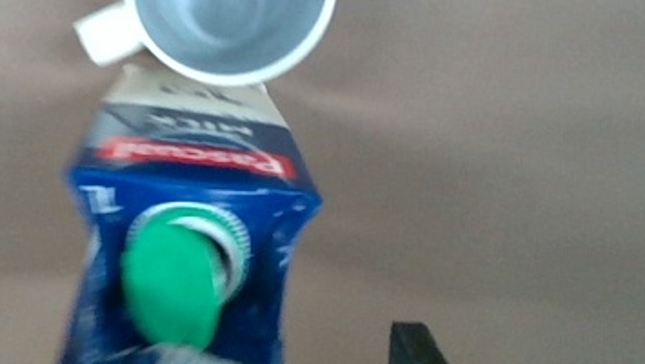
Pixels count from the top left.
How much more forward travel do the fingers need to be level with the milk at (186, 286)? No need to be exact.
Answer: Roughly 0.02 metres.
